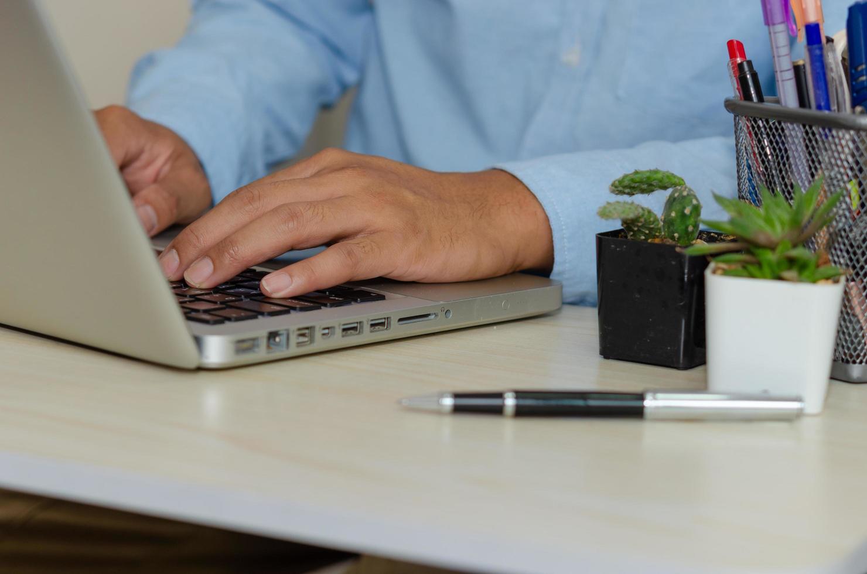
Operator: Check whether the distance from the camera to the white square pot at x=771, y=335 is below 80 centimeters. Reply YES or NO.
Robot: YES
Operator: Measure the black pen at x=615, y=404 to the point at x=818, y=367, straight line.
Robot: 7.7 centimeters
Operator: Compute the norm of the vector from the black square pot at x=650, y=301 to the laptop keyboard at x=256, y=301.
Robot: 16.0 centimeters
Operator: Tell me which of the silver pen cap at x=720, y=407 and the laptop keyboard at x=256, y=301 is more distant from the lens.
Robot: The laptop keyboard
Operator: Estimate depth: the black square pot at x=650, y=301.
Robot: 55.4 centimeters
